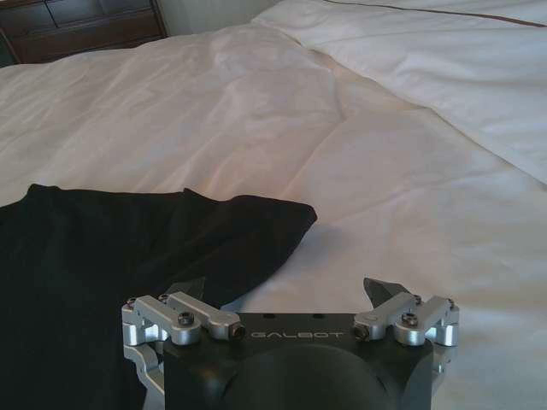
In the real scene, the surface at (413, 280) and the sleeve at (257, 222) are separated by 13.6 centimetres, point to point.
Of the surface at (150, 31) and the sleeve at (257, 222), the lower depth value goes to the sleeve at (257, 222).
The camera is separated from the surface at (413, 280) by 23.8 centimetres.
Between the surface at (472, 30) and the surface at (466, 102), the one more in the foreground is the surface at (466, 102).
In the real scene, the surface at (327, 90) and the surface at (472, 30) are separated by 22.3 centimetres, point to point.
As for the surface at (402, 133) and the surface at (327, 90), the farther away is the surface at (327, 90).
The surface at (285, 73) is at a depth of 66.6 centimetres.
